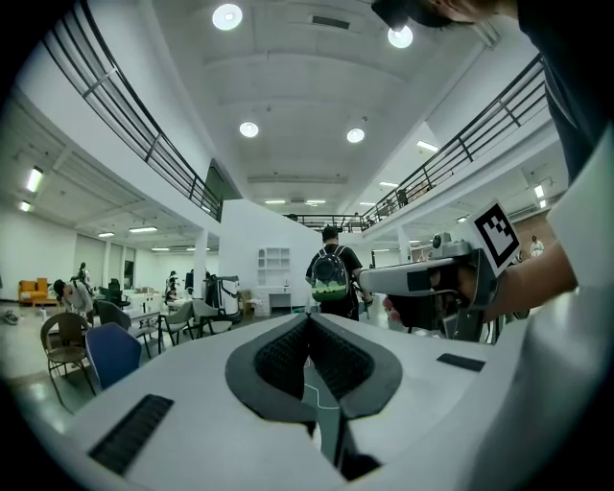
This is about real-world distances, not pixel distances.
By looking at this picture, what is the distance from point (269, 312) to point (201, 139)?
6719mm

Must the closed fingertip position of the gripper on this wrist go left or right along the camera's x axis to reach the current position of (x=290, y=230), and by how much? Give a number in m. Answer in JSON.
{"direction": "left", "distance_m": 0.772}

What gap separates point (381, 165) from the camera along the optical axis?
6.417 meters

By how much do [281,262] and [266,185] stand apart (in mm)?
6395

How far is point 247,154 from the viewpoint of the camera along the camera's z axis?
21.280ft

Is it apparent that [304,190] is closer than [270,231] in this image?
No

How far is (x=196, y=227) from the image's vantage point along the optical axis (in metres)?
4.032

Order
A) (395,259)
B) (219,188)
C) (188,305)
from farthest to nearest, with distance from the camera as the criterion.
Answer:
(395,259) → (219,188) → (188,305)

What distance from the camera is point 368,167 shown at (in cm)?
729.9

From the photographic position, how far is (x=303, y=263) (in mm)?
5441

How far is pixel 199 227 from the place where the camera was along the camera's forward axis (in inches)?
159.54

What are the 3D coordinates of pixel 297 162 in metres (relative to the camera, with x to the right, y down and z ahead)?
(-0.639, -4.477, 7.400)

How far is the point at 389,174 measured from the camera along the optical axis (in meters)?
7.862

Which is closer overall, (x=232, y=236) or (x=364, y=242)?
(x=232, y=236)

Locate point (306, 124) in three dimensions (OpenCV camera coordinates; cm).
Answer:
(-12.4, -505.4, 512.5)

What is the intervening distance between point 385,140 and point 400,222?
384.7 centimetres

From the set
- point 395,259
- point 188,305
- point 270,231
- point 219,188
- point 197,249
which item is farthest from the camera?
point 395,259

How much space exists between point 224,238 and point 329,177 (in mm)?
7073

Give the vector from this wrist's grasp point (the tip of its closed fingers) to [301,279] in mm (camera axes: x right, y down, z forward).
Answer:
(-294, 1296, 5152)

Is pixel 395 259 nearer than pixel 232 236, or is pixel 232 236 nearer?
pixel 232 236

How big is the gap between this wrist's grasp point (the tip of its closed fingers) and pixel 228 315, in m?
4.458

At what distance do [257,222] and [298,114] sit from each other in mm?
4739

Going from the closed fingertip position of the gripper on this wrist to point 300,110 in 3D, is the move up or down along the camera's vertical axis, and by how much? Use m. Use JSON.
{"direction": "up", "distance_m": 5.243}

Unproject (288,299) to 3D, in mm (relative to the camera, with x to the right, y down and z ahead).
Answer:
(-776, 2079, 5084)

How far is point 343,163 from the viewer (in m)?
7.541

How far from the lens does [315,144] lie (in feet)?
20.420

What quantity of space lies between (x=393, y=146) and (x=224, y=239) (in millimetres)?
8208
